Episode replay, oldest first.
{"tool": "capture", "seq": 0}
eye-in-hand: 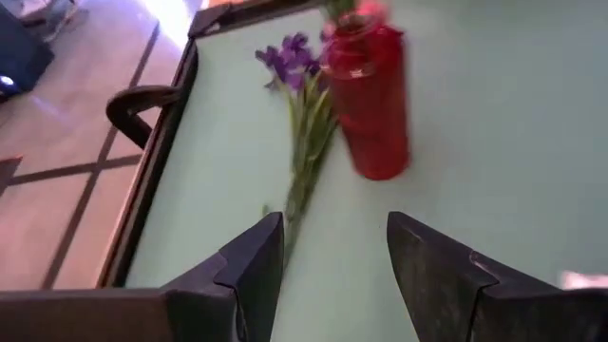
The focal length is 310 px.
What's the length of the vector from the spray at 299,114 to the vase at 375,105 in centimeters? 12.3 cm
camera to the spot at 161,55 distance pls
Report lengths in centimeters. 216.8 cm
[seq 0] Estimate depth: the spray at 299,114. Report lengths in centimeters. 30.4 cm
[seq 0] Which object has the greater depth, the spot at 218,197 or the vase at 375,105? the spot at 218,197
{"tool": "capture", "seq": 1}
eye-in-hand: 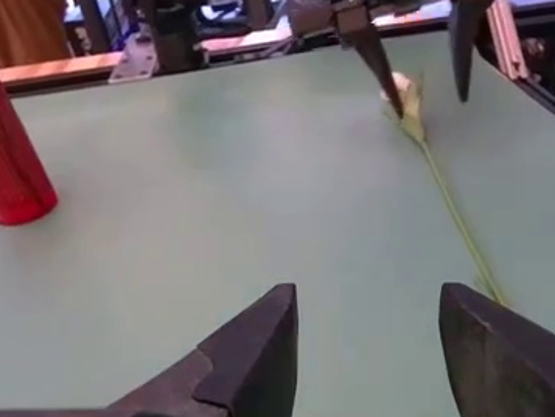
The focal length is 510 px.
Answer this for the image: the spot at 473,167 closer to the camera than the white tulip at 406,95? yes
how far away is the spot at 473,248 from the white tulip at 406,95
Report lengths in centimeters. 19.2 cm
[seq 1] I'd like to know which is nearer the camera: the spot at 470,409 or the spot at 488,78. the spot at 470,409
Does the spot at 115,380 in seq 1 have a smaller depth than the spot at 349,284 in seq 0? no
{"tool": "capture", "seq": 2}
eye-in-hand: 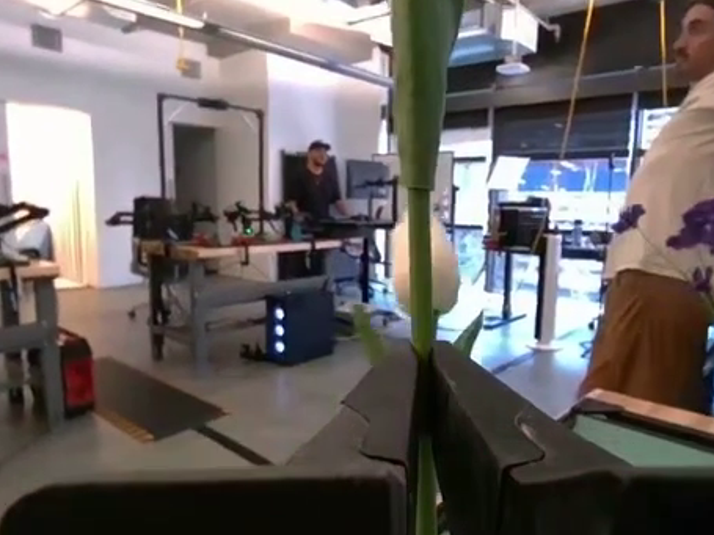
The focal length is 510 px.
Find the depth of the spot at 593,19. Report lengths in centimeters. 410.7 cm
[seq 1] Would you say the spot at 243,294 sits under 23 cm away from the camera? no
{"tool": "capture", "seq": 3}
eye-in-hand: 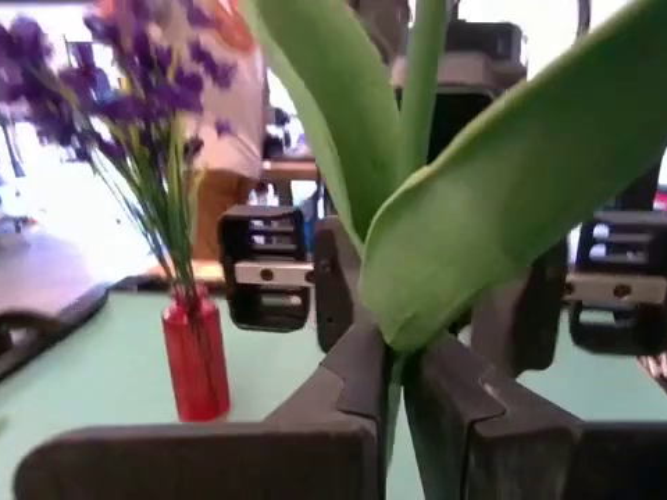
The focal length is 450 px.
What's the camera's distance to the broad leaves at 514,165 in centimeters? 6.5 cm
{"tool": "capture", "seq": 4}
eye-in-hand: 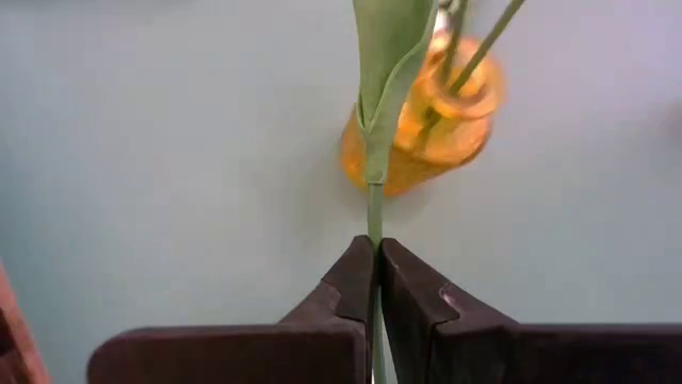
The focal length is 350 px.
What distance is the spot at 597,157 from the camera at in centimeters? 31.0 cm
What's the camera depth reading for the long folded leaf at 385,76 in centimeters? 9.3 cm
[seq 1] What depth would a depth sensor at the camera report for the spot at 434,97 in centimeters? 50.6 cm
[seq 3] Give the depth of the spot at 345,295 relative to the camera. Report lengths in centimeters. 18.8 cm
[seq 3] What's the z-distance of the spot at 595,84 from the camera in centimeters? 5.7 cm
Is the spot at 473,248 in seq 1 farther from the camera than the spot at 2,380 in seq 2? no
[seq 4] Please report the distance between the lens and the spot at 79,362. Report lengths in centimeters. 15.3 cm
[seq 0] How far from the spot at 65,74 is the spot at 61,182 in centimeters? 121.7 cm
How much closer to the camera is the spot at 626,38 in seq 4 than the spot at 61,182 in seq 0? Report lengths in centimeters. 140.1 cm
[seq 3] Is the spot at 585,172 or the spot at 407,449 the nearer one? the spot at 585,172
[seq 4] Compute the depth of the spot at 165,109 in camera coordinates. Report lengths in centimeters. 19.8 cm
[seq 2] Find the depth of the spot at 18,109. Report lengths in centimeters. 463.0 cm
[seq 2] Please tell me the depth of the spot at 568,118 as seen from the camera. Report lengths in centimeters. 423.8 cm
